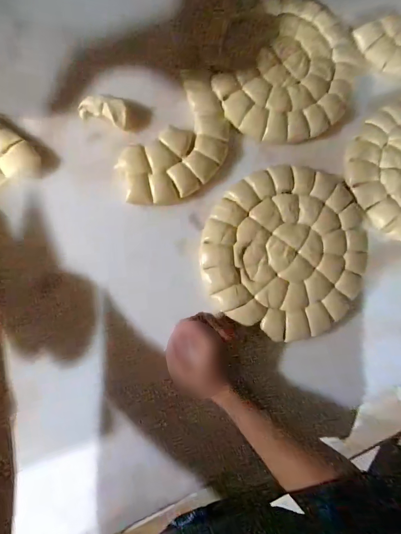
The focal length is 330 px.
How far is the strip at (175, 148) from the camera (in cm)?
52.7
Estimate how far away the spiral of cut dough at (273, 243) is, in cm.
52.3
